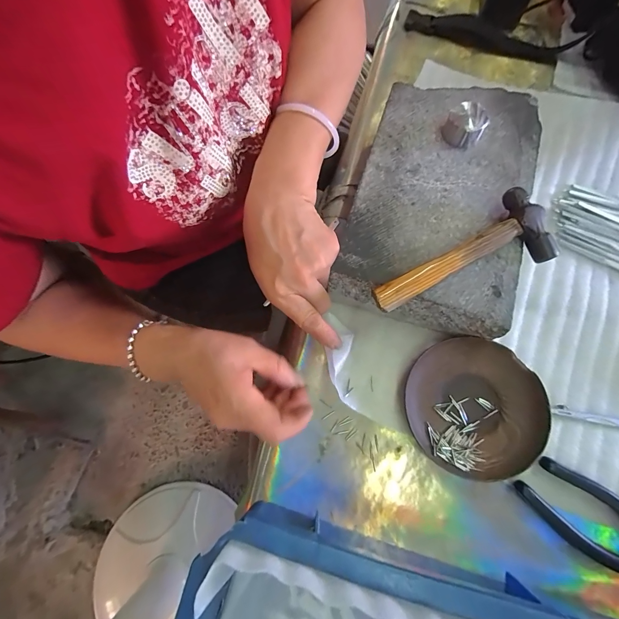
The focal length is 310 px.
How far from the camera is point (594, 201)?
1.059 ft

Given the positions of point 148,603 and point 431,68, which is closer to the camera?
point 431,68

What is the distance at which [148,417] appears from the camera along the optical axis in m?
0.824

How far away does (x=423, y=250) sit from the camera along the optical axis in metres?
0.262

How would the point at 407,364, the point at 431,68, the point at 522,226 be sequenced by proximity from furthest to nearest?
1. the point at 431,68
2. the point at 407,364
3. the point at 522,226

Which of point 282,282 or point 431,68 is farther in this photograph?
point 431,68

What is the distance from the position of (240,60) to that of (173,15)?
56 mm

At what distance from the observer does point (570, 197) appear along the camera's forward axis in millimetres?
329

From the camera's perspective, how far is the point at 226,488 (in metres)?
0.764

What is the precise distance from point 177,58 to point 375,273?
0.194m

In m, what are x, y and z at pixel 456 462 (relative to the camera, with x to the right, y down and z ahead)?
(0.123, 0.128, 0.255)

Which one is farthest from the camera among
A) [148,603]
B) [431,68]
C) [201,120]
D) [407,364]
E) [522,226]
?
[148,603]

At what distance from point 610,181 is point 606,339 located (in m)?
0.185

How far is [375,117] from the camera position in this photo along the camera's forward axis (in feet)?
1.280

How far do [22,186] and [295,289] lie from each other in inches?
6.83

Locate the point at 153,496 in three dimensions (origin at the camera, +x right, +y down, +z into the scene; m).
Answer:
(-0.380, 0.458, 0.746)

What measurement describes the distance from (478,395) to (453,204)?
0.174 m

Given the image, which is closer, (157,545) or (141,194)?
(141,194)

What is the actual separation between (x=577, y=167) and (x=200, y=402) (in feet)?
1.509

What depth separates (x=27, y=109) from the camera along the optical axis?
14.3cm

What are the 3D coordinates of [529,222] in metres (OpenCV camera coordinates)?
(0.177, -0.069, 0.245)

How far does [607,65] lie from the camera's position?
37.8cm

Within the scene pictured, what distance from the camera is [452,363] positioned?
0.921ft
